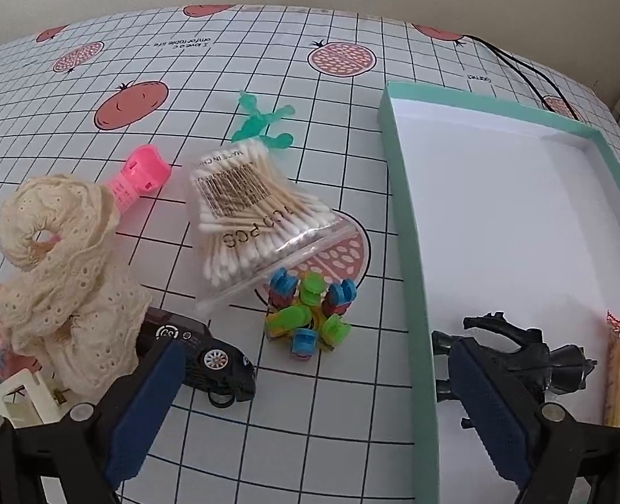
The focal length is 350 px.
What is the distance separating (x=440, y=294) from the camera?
0.596 feet

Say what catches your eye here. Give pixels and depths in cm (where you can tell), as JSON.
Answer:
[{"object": "pink comb", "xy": [142, 173], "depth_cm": 18.3}, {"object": "shallow green-rimmed box", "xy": [407, 218], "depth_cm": 18.0}, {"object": "green toy", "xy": [260, 123], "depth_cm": 22.4}, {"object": "cream lace cloth", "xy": [63, 275]}, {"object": "black toy car", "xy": [203, 353], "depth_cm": 13.2}]

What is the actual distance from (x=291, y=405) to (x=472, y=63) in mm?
374

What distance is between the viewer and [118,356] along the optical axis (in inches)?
4.53

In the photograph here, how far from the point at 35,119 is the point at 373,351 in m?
0.372

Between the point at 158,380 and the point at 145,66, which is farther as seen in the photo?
the point at 145,66

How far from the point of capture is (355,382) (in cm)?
16.0

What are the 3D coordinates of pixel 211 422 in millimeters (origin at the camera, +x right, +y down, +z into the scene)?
(-48, 82, 148)

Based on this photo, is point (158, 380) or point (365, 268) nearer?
point (158, 380)

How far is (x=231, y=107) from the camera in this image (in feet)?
0.820

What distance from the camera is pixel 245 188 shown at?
0.577 feet

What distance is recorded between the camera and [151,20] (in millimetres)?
339

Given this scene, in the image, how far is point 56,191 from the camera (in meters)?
0.129

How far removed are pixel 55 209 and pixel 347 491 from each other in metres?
0.190

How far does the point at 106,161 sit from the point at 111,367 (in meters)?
0.174

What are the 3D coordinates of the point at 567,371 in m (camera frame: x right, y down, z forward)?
(0.132, 0.063, 0.134)

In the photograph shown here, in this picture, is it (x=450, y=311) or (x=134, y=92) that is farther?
(x=134, y=92)

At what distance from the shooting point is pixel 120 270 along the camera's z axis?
0.432 feet
